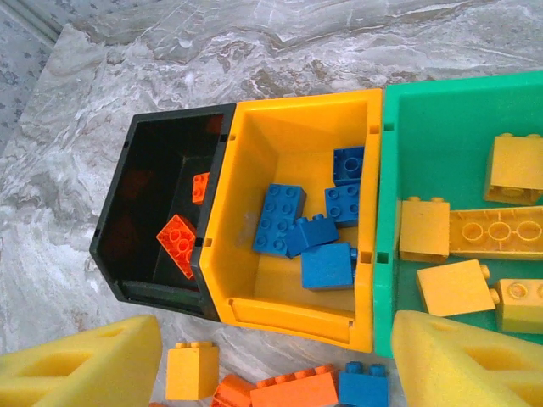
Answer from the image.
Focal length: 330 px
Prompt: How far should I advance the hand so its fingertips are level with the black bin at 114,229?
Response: About 197 mm.

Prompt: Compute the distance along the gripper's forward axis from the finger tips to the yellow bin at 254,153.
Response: About 213 mm.

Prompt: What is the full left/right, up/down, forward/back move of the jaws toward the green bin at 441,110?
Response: Right by 118 mm, up by 33 mm and forward by 167 mm.

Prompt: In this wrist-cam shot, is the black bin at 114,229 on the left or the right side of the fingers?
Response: Left.

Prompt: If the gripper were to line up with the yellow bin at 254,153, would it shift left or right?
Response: Left.

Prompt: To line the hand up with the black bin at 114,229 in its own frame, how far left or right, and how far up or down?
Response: Left by 146 mm and down by 80 mm.

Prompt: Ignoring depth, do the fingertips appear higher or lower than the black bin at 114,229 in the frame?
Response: Lower.

